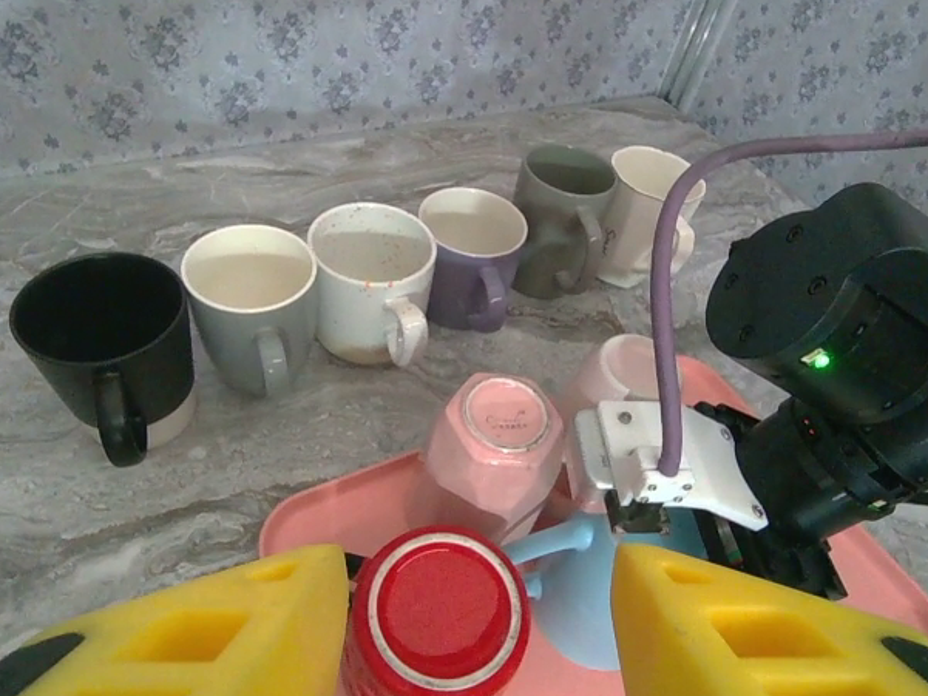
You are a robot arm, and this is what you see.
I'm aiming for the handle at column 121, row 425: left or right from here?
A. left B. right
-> A
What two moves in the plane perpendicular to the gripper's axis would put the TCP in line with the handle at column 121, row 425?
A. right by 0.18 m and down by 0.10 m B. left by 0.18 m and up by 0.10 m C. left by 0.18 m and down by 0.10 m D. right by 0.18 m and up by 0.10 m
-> C
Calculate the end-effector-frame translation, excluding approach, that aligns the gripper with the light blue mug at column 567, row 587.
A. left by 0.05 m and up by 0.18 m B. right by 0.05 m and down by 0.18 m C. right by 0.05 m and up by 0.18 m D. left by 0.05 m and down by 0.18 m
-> B
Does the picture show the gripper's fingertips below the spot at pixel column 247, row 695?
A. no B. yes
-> A
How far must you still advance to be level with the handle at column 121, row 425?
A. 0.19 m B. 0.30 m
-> A
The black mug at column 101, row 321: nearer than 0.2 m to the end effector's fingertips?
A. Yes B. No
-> B
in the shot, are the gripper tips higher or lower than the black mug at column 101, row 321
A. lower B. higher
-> A
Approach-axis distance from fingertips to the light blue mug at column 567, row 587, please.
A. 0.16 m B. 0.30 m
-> A
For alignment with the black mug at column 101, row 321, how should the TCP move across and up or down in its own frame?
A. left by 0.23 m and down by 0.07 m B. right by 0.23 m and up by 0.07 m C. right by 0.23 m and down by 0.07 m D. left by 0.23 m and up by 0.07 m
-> A
